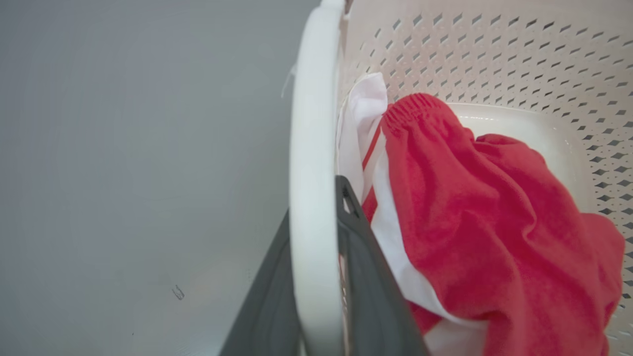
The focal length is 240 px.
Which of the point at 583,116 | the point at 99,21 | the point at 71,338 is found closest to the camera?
the point at 583,116

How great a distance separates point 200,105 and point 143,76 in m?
0.114

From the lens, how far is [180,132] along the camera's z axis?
1.277 ft

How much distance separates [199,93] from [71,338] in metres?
0.391

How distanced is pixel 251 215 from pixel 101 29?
0.443 meters

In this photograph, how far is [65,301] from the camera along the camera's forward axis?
0.300 metres

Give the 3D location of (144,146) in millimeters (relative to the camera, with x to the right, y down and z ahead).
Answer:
(-272, -38, 377)

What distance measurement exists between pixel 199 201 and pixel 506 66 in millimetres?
408

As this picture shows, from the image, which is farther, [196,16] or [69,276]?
[196,16]

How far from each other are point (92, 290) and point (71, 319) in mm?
42

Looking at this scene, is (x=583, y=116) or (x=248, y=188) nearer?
(x=583, y=116)

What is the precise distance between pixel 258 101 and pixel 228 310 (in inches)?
12.78

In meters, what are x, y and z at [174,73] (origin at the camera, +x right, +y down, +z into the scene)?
(-0.245, -0.168, 0.414)

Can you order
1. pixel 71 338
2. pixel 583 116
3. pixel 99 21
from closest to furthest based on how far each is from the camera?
pixel 583 116
pixel 71 338
pixel 99 21

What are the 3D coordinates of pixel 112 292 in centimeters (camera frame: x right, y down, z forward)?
(-27.4, 16.6, 31.1)

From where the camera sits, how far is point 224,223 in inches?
14.23

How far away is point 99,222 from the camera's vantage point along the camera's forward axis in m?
0.336

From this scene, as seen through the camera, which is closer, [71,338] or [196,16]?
[71,338]

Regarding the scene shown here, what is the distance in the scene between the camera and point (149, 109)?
39.3cm

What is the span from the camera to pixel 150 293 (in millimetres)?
316

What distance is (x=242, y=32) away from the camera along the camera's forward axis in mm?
449

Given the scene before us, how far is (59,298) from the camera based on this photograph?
11.81 inches

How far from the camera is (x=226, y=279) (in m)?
0.335
